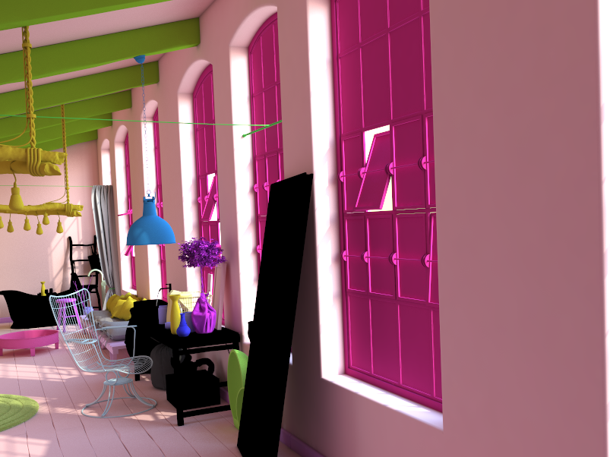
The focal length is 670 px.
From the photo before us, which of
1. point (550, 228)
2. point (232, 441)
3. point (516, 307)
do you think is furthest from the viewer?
point (232, 441)

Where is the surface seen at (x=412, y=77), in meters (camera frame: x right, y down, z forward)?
(0.66, -0.92, 4.12)

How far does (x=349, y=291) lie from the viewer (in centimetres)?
496

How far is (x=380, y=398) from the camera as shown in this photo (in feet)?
14.1

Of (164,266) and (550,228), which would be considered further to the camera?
(164,266)

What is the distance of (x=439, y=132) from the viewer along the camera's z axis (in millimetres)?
3535

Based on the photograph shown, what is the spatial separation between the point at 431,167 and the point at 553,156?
3.94 feet

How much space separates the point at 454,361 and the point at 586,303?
37.8 inches

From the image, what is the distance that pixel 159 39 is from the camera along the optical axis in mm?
7216

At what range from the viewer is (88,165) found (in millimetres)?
14850

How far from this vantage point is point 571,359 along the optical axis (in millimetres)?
2761

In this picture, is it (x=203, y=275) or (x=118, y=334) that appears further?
(x=118, y=334)

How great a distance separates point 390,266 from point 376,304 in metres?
0.35

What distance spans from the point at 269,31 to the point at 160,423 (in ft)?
12.5

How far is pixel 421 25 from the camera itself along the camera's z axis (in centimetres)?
401

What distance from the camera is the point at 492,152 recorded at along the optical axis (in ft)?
10.4

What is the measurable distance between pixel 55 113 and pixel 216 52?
4.77 m

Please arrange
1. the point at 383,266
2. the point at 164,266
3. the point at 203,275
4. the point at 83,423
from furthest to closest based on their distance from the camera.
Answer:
the point at 164,266 → the point at 203,275 → the point at 83,423 → the point at 383,266

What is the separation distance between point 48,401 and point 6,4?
14.5ft

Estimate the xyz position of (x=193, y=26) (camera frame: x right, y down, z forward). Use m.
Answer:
(-1.20, -2.18, 7.37)

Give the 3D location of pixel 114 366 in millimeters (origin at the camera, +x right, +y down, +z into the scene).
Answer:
(-2027, 1467, 7140)

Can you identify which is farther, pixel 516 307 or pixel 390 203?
pixel 390 203

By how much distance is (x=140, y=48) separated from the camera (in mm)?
7131
